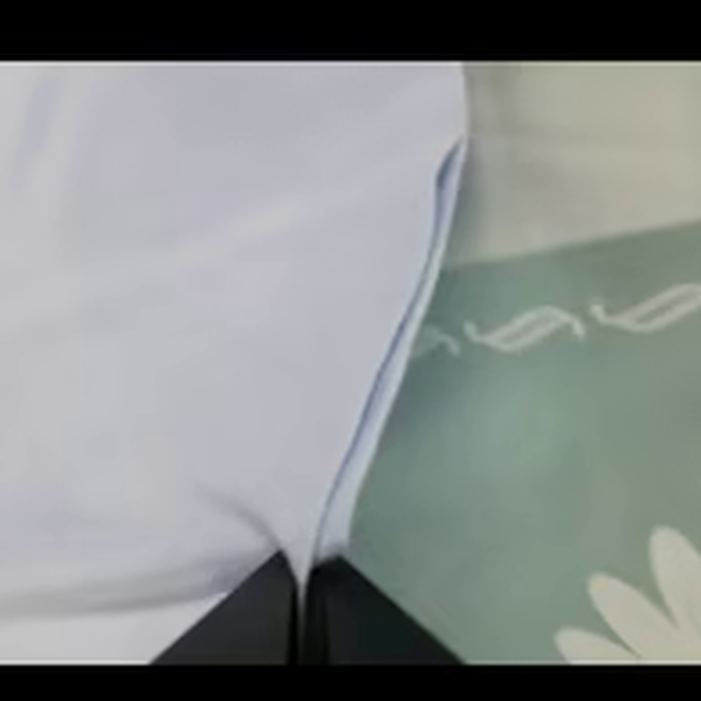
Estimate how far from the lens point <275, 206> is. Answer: 251 millimeters
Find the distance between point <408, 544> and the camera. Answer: 252 millimeters
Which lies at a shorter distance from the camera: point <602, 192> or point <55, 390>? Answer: point <602, 192>
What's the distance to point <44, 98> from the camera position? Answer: 270 millimeters
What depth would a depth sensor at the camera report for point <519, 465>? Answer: 237 millimeters
